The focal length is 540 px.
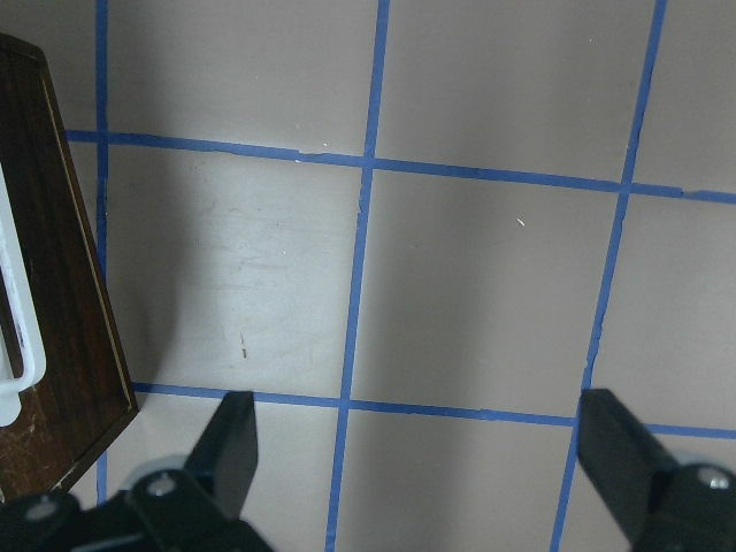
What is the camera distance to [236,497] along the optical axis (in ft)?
0.41

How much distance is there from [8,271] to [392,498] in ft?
1.32

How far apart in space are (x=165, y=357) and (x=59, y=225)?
0.496 feet

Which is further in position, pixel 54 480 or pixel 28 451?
pixel 54 480

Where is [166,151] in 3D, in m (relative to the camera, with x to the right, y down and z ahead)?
(-0.187, -0.108, 0.475)

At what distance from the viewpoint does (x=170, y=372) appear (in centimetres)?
51.7

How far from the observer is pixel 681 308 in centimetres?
51.9

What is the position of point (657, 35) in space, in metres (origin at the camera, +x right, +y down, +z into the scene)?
(0.243, -0.207, 0.465)

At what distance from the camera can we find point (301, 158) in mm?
479

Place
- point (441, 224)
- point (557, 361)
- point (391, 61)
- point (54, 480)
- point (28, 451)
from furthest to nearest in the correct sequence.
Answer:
point (557, 361) > point (441, 224) > point (391, 61) > point (54, 480) > point (28, 451)

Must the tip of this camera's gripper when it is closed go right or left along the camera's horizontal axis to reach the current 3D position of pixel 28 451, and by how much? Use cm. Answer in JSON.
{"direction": "left", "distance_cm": 24.8}

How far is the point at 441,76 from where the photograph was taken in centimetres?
46.8

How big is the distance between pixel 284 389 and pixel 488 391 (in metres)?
0.20

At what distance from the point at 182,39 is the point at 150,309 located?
24.2 centimetres

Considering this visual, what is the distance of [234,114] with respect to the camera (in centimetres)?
47.0

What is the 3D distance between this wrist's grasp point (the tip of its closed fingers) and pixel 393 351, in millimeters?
362

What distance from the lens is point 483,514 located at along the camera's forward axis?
56.0cm

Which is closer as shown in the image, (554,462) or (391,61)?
(391,61)

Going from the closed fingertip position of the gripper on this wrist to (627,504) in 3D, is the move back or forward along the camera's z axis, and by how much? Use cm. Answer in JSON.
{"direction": "back", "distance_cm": 4.3}

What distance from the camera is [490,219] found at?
495 mm

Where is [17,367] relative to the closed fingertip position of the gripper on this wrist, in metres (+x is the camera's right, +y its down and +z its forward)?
(-0.234, 0.019, 0.172)

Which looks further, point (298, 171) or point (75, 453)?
point (298, 171)

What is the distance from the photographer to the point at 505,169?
19.13 inches

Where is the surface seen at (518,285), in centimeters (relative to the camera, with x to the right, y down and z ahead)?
(13.3, 1.1, 50.9)

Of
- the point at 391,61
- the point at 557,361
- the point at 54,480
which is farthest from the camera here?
the point at 557,361

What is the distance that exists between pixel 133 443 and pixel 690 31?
2.098 ft

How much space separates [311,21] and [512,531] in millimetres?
536
